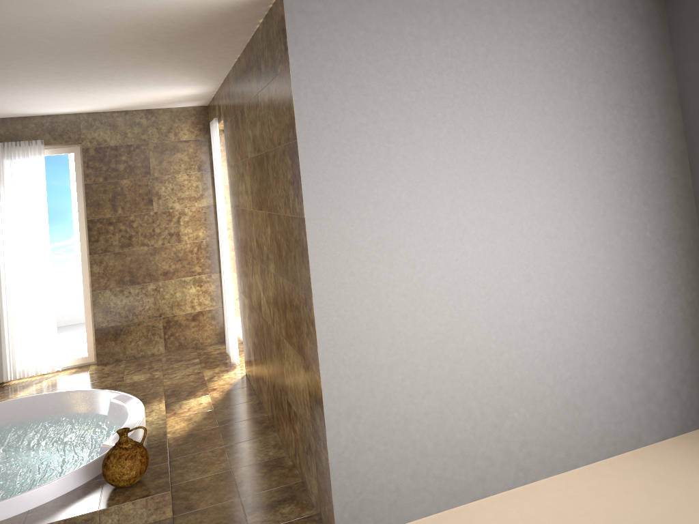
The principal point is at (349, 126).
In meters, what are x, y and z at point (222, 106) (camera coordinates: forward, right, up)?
(5.17, -1.11, 0.18)

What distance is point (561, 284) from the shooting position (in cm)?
309

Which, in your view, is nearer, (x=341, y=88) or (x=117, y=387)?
(x=341, y=88)

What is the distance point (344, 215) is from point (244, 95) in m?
1.60

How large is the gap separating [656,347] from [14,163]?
18.3 feet

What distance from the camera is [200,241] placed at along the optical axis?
6.20m

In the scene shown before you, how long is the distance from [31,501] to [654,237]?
354 centimetres

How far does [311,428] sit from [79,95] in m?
3.43

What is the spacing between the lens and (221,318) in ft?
20.3

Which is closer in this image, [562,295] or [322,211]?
[322,211]

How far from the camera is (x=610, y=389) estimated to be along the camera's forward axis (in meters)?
3.11

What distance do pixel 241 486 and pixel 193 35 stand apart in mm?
2501

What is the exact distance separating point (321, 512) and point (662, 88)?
2.92 m

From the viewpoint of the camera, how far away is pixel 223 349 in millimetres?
5871

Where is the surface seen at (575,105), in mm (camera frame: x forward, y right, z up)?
(3240, 1239, 115)

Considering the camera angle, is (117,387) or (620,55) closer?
(620,55)

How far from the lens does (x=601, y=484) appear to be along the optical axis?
284 centimetres

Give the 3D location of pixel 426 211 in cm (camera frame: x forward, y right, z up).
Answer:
(289, 38, -42)

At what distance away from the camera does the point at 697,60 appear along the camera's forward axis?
11.0 ft

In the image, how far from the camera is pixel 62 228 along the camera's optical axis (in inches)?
794

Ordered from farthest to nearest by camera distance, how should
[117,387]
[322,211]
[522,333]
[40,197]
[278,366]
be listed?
[40,197]
[117,387]
[278,366]
[522,333]
[322,211]

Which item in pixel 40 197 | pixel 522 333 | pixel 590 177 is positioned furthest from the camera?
pixel 40 197

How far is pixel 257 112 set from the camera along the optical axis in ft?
11.9
